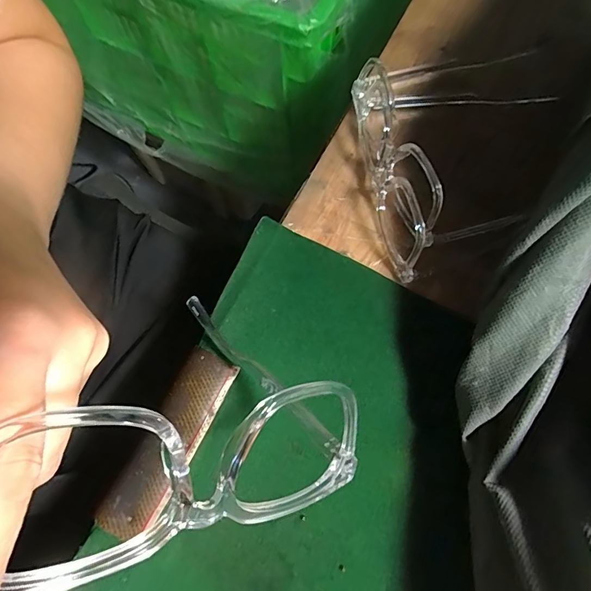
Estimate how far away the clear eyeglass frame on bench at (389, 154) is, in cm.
31.0
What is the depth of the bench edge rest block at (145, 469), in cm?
26.4
